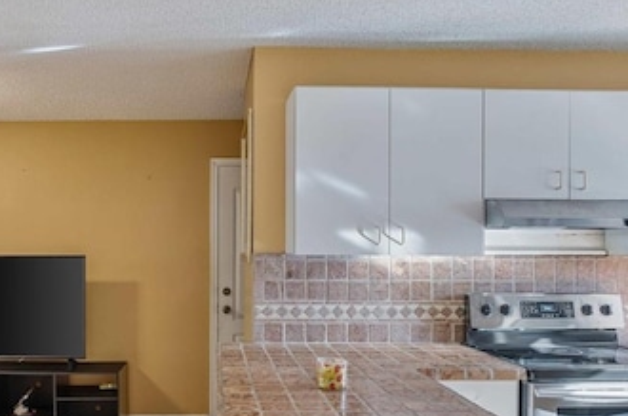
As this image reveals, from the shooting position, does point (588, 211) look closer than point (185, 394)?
Yes

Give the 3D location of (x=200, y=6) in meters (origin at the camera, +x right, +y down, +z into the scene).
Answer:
(-0.48, -0.84, 2.73)

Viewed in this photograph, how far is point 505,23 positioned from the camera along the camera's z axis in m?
3.11

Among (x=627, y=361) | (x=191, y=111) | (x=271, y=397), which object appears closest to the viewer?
(x=271, y=397)

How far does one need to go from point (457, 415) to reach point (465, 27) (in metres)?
1.98

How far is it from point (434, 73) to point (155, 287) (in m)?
2.61

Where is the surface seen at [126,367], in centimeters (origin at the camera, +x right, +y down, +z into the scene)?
(-141, 121, 463)

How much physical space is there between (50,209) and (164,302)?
114cm

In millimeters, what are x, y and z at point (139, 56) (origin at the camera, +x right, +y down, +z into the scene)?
(-911, -787, 3328)

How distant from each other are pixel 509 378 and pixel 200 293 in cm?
274

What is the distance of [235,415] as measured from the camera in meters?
1.63

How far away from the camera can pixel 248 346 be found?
9.85 feet

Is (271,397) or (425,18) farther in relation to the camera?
(425,18)

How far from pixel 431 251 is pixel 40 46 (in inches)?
84.1

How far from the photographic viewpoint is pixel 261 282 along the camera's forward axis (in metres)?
3.23

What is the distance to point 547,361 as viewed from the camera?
2825 millimetres

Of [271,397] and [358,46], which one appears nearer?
[271,397]

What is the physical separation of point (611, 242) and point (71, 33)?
2.79 meters

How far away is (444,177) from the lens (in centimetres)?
308

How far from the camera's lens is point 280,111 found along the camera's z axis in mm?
3245

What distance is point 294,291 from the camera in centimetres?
323

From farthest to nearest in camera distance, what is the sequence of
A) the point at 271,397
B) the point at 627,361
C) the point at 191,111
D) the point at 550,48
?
the point at 191,111, the point at 550,48, the point at 627,361, the point at 271,397

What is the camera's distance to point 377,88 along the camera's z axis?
3.08m
